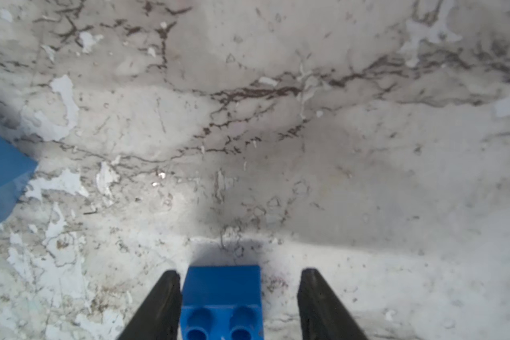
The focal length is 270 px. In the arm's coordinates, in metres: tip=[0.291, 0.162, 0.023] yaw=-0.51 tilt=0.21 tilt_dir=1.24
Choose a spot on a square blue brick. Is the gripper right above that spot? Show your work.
Square blue brick: at (223, 311)
Spot straight below the gripper: (236, 250)
Offset right in the picture ~ -0.004 m
Offset up in the picture ~ -0.011 m
Picture right, in the arm's axes = (cos(yaw), sin(yaw)) = (cos(-0.51), sin(-0.51)) = (0.873, -0.488)
Picture up, in the arm's axes = (-sin(yaw), cos(yaw)) = (0.488, 0.873)
Move = offset right * picture right + offset up * picture up = -0.004 * (0.873, -0.488) + (-0.011) * (0.488, 0.873) = (-0.009, -0.008) m
Target = tip + move = (0.291, 0.162) + (-0.009, -0.008) = (0.282, 0.154) m
Length of the move = sqrt((-0.009)**2 + (-0.008)**2) = 0.012 m
Lined up (within 0.02 m)? 0.012 < 0.02, so yes
